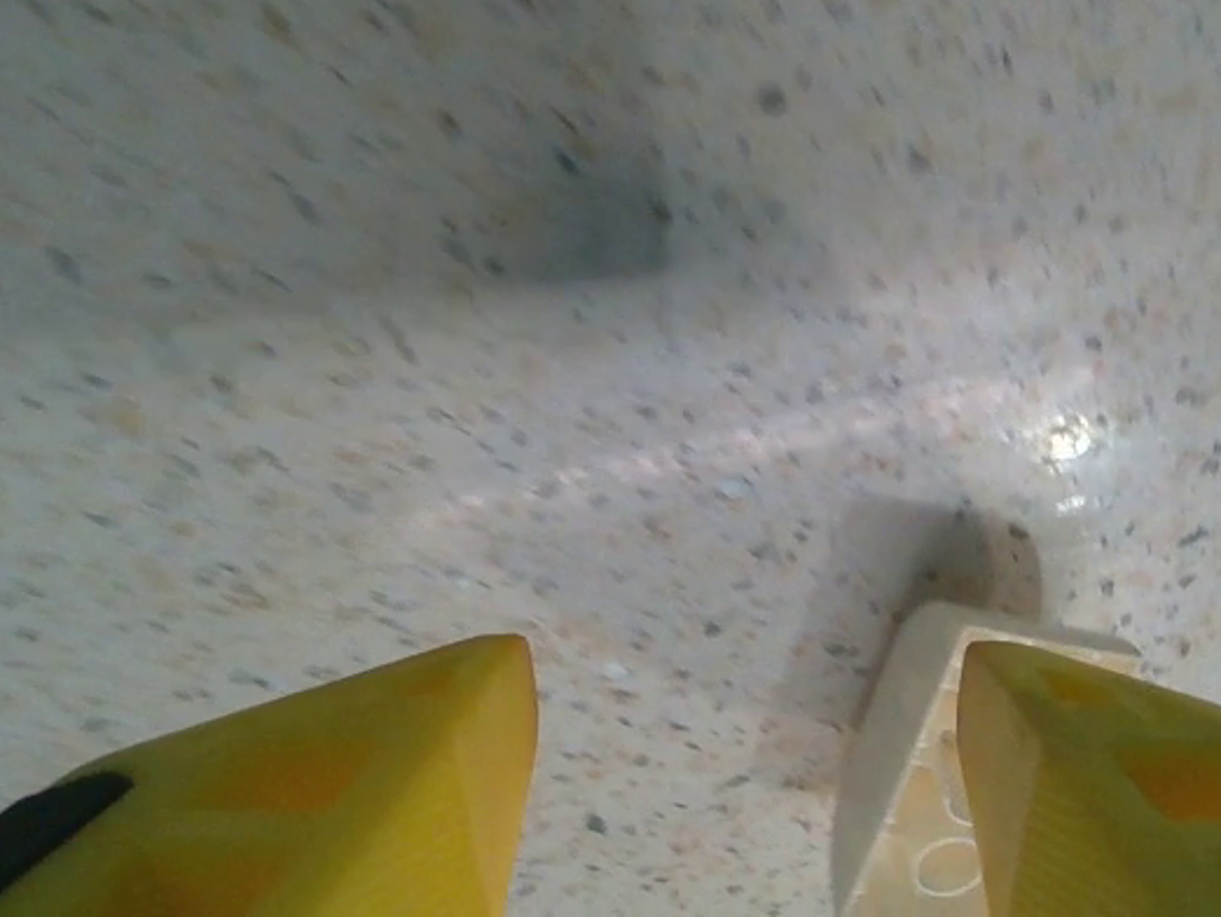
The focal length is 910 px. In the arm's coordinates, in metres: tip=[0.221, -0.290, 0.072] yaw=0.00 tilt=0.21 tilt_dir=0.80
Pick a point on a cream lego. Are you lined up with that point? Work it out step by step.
Cream lego: at (920, 777)
Where the gripper would land: (693, 448)
Error right in the image ≈ 0.036 m
Error up in the image ≈ -0.056 m
Image right, in the arm's axes = (cos(yaw), sin(yaw)) = (cos(0.00), sin(0.00)) = (1.000, 0.000)
Image up, in the arm's axes = (-sin(yaw), cos(yaw)) = (0.000, 1.000)
Move = error right * image right + error up * image up = 0.036 * (1.000, 0.000) + (-0.056) * (0.000, 1.000) = (0.036, -0.056) m
Target = tip + move = (0.221, -0.290) + (0.036, -0.056) = (0.257, -0.346) m
Distance to move = sqrt(0.036^2 + (-0.056)^2) = 0.067 m
Lined up (within 0.02 m)? 0.067 >= 0.02, so no
